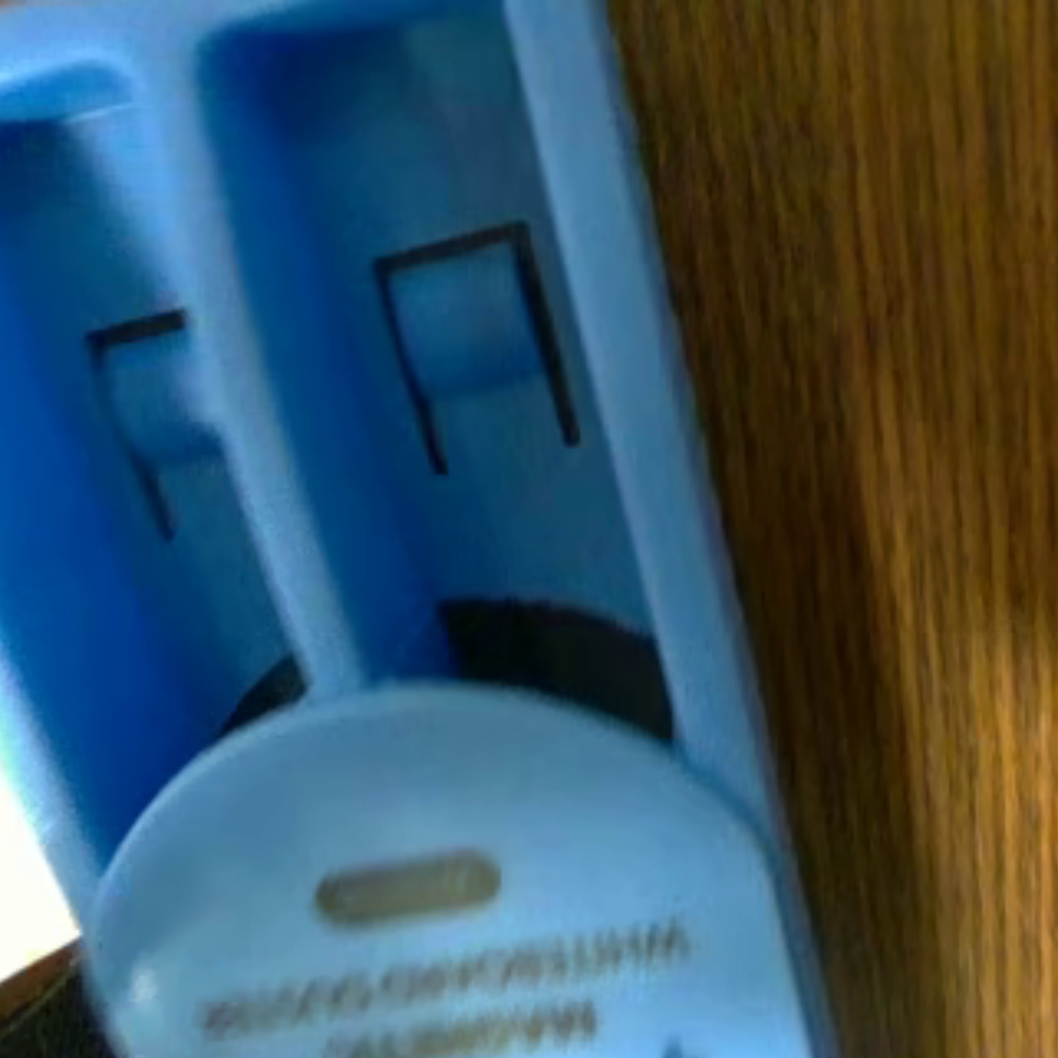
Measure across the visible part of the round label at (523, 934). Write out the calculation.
Real span ≈ 4.8 cm
Endpoints: (87, 939), (782, 932)
Span in pixels = √((782 - 87)² + (939 - 932)²) = 695 px
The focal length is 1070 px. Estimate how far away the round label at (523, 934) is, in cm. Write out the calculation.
Distance = focal length × real span / span in pixels = 1070 × 4.8 / 695 = 7.4 cm
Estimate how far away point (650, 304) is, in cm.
6.6
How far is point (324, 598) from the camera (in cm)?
7.1
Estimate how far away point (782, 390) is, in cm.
8.8
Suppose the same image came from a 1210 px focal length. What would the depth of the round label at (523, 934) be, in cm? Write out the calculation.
Distance = focal length × real span / span in pixels = 1210 × 4.8 / 695 = 8.4 cm
